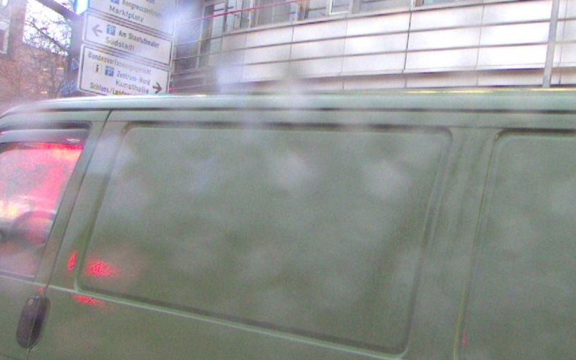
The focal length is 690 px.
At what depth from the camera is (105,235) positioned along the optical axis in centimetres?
213

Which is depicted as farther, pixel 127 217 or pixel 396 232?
pixel 127 217

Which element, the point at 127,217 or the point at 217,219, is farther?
the point at 127,217

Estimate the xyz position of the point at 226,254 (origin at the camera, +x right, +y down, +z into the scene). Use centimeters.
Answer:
(-15, 18, 171)

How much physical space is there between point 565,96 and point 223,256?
0.88 metres

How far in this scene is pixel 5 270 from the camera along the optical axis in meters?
2.71

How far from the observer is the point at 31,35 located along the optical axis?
16.0m

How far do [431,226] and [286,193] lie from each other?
403 millimetres

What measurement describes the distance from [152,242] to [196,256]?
0.90ft

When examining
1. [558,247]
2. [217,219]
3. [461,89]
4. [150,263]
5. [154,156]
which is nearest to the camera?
[558,247]

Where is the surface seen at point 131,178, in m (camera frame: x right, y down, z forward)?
(-0.47, 0.00, 2.15)

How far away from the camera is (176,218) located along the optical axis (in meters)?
1.96

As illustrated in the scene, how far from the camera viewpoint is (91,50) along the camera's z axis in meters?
16.1

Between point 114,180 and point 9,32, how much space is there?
1495 cm

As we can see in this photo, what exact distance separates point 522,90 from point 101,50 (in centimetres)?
1560

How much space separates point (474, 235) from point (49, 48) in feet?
52.4

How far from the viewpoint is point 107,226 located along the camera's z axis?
84.5 inches

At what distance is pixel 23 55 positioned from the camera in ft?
52.4

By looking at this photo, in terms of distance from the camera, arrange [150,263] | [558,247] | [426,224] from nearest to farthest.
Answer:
1. [558,247]
2. [426,224]
3. [150,263]

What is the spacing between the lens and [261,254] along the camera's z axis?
161 cm

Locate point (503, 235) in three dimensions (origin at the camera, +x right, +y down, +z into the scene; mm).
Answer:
(418, 104, 1299)

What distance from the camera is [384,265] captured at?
1.43 m

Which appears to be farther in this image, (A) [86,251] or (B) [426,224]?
(A) [86,251]
